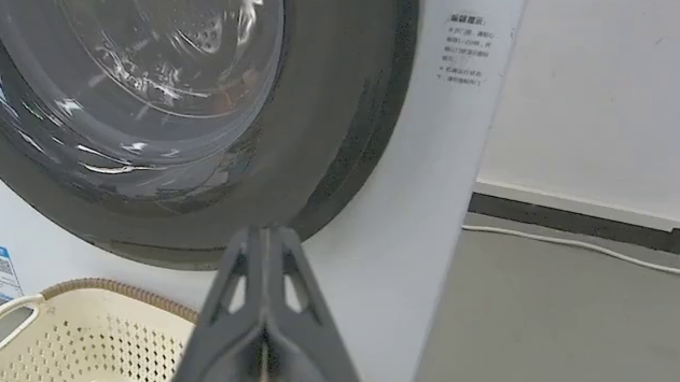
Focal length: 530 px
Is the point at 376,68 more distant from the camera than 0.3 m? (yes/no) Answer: yes
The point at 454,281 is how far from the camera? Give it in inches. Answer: 35.7 in, roughly.
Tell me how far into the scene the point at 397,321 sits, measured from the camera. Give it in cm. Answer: It's about 52.6 cm away.
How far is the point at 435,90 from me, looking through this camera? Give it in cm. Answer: The camera is 39.9 cm from the point at 435,90.
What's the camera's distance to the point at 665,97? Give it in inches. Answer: It's 35.4 in away.
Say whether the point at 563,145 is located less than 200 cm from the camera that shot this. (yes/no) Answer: yes
